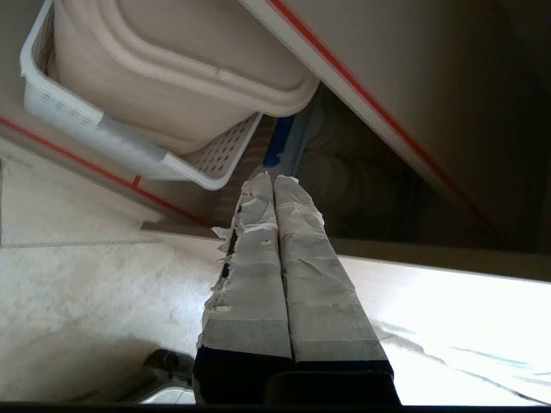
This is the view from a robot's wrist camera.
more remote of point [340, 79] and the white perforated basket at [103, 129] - The white perforated basket at [103, 129].
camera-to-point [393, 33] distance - 13 inches.
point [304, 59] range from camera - 11 inches.
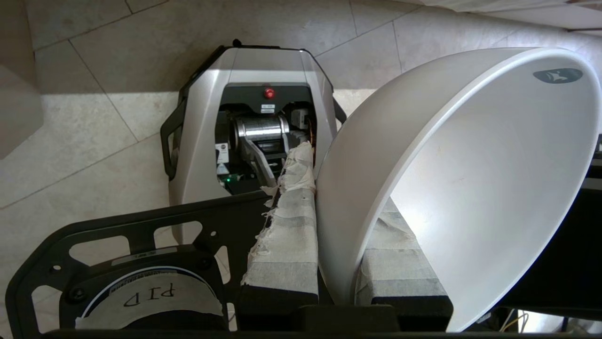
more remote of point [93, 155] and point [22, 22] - Point [93, 155].
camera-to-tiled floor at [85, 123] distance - 36 inches.
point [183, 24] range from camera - 37 inches.
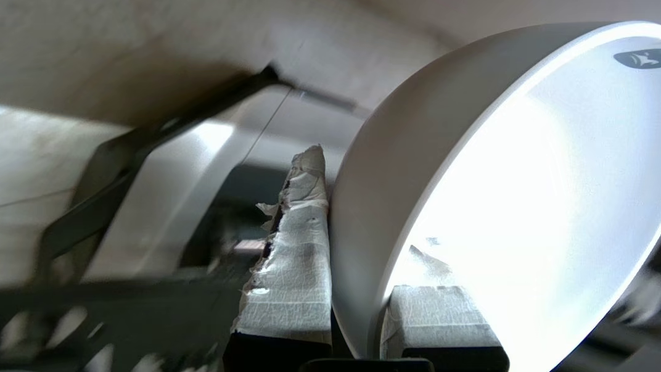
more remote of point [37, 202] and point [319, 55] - Point [319, 55].
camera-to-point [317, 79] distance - 30 inches.
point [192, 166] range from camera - 17 inches.
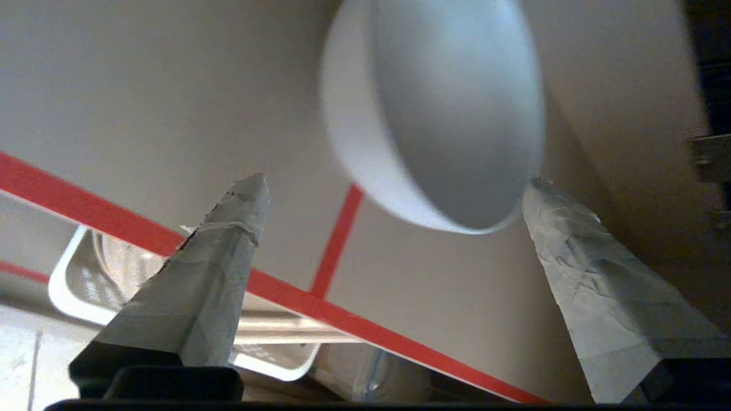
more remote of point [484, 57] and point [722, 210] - Point [722, 210].
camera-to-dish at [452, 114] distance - 7 inches.
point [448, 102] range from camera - 7 inches.
